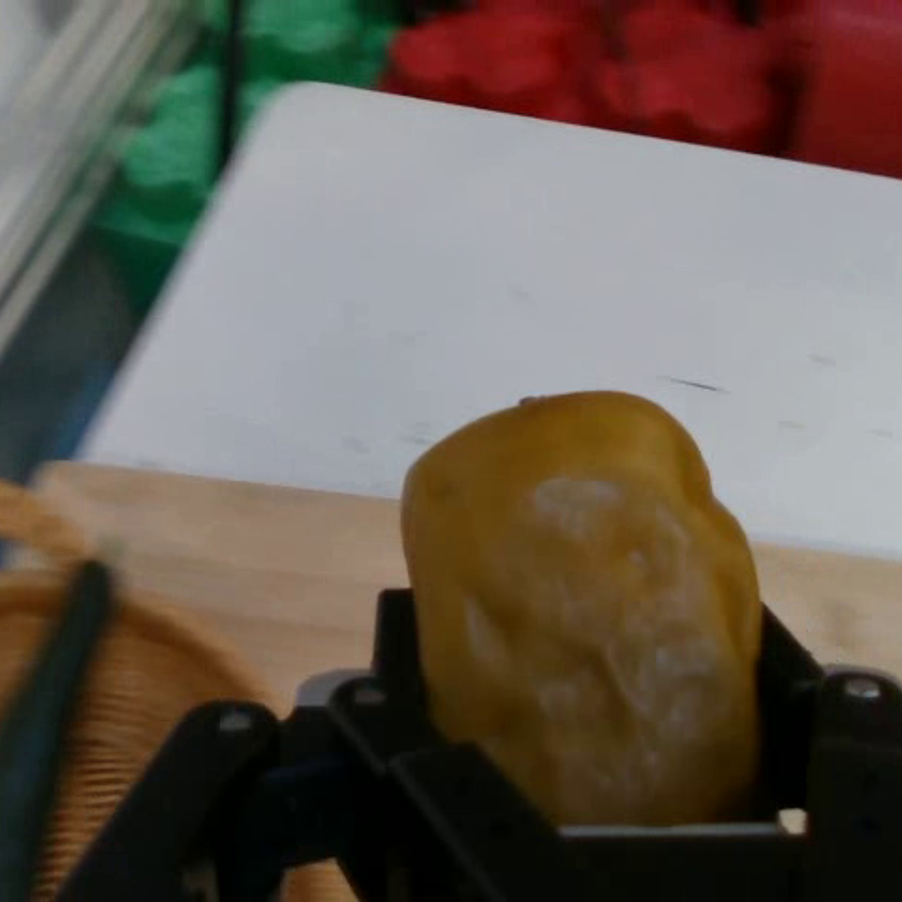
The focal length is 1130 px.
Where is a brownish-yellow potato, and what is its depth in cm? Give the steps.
Pixel: (583, 574)
Edges: (419, 641), (757, 589)
Apparent span = sqrt((757 - 419)**2 + (641 - 589)**2) = 342 px
Actual span ~ 4.4 cm
Distance from the camera = focal length * actual span / apparent span = 1130 * 4.4 / 342 = 14.5 cm
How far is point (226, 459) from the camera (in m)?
0.59
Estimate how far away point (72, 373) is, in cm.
82.4
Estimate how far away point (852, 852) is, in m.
0.10
